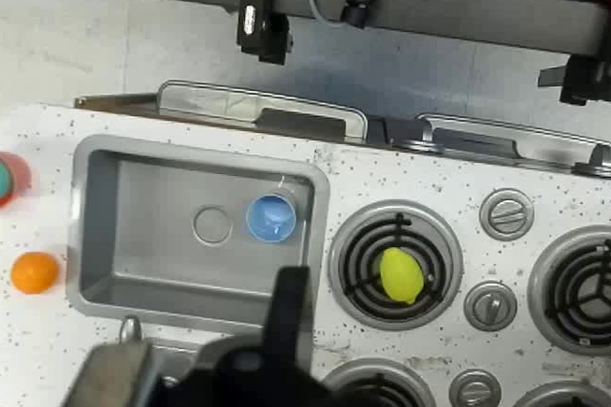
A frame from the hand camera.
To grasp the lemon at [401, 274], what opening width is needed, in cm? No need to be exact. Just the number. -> 5
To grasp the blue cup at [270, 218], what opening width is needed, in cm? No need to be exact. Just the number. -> 5
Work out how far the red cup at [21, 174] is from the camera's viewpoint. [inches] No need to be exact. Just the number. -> 27
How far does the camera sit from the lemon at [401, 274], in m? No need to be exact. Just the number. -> 0.64
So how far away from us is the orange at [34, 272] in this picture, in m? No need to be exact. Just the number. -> 0.65
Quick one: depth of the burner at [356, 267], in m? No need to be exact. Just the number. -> 0.67
